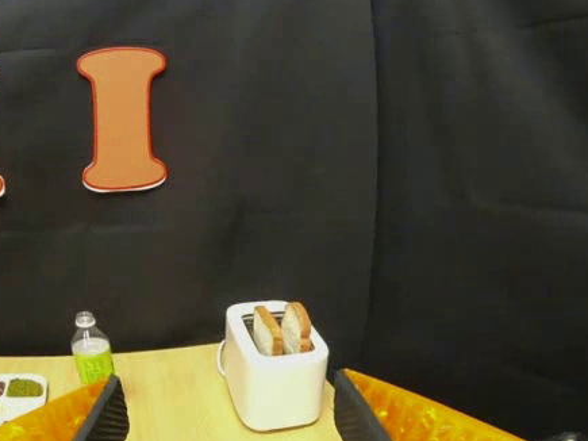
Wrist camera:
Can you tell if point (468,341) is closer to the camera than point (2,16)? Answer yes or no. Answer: no
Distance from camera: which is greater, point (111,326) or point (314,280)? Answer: Point (314,280) lies farther out.
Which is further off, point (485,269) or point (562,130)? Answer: Point (485,269) lies farther out.
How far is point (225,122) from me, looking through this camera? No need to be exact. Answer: Its depth is about 83 centimeters.
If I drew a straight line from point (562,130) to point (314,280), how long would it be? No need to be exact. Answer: Just about 65 centimeters.
